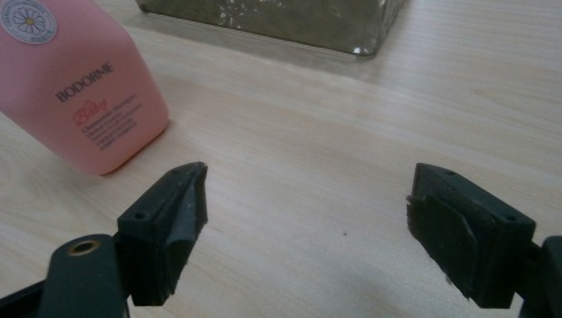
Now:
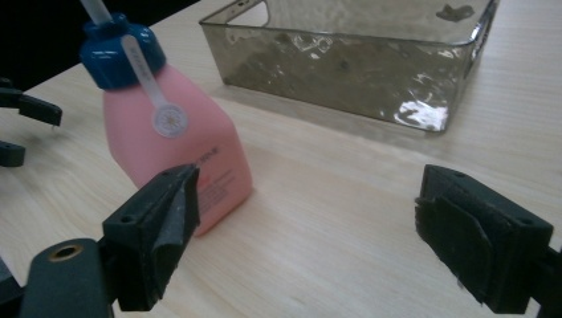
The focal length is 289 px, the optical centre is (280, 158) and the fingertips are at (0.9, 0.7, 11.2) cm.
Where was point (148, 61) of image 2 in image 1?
out of view
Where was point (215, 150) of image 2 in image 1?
[107, 68]
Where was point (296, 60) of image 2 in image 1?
out of view
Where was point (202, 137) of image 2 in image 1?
[84, 48]
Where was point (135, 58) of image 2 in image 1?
out of view
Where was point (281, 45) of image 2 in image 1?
out of view
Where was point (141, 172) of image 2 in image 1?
[11, 100]
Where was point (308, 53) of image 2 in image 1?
out of view
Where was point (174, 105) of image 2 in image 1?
[33, 1]
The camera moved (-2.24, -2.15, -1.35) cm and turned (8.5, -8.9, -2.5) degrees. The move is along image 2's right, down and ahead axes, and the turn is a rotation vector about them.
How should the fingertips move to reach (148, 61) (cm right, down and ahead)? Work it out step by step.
Same point in image 1: out of view, so can't triangulate
Depth ≈ 14.2 cm
Right of the camera = (x − centre x) × depth / focal length = (148 − 280) × 14.2 / 289 = -6.5 cm
Down from the camera = (y − centre y) × depth / focal length = (61 − 158) × 14.2 / 289 = -4.8 cm
Offset = (right, down, depth) − fingertips = (-6.5, -4.8, 14.2) − (0.9, 0.7, 11.2) = (-7.4, -5.5, 3.0) cm
If I closed now, would that point be between the fingertips? no
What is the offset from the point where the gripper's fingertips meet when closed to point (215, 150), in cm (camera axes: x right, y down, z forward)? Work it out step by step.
Same point in image 1: (107, 68)
Lens distortion: small
Corrected for the turn = (107, 68) rotated by (-8.5, 8.9, 2.5) degrees = (170, 112)
Parallax in x = 170 − 215 = -45 px
Pixels from centre = 170 − 280 = -110 px
Depth = (focal length × move right − pixels from centre × move ahead) / parallax = (289 × (-2.24) − (-110) × (-1.35)) / (-45) = (-647.36 − 148.5) / (-45) = -795.86 / (-45) = 17.7 cm
Right of the camera = (x − centre x) × depth / focal length = (215 − 280) × 17.7 / 289 = -4.0 cm
Down from the camera = (y − centre y) × depth / focal length = (150 − 158) × 17.7 / 289 = -0.5 cm
Offset = (right, down, depth) − fingertips = (-4.0, -0.5, 17.7) − (0.9, 0.7, 11.2) = (-4.9, -1.2, 6.5) cm
If I closed now, would that point be between the fingertips? no
